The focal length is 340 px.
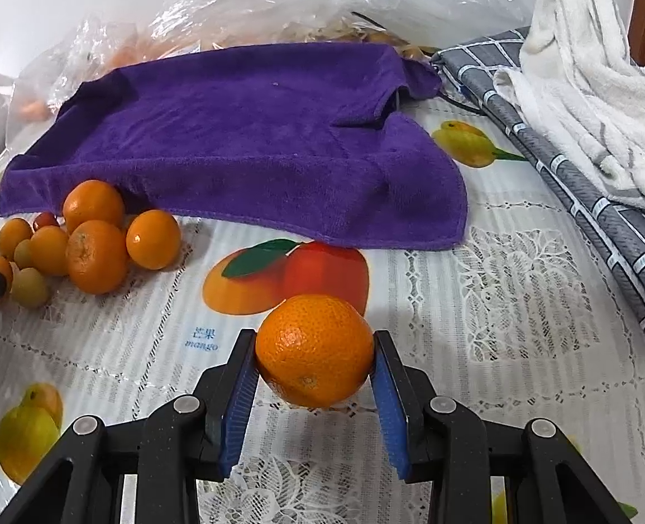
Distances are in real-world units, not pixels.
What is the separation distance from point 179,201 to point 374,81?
186 mm

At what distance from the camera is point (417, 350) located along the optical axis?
0.467ft

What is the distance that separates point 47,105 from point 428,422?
54.5cm

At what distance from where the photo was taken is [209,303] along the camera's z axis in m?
0.16

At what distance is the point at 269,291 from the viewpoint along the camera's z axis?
0.17 metres

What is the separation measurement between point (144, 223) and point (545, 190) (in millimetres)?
252

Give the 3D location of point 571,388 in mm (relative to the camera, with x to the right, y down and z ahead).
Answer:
(115, 59, 120)

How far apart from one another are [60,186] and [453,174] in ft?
0.88

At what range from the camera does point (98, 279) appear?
0.15 metres

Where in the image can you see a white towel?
(610, 95)

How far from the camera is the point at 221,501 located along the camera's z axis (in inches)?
4.18

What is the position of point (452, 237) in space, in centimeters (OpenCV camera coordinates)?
(6.8, -1.3, 17.3)

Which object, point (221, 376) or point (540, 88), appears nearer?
point (221, 376)

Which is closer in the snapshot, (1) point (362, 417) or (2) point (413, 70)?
(1) point (362, 417)

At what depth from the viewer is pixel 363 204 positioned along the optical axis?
16.7 cm

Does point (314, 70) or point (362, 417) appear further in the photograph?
point (314, 70)

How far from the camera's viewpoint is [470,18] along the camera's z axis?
0.27 m

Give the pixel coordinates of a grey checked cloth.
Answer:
(603,207)

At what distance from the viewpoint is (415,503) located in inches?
4.06
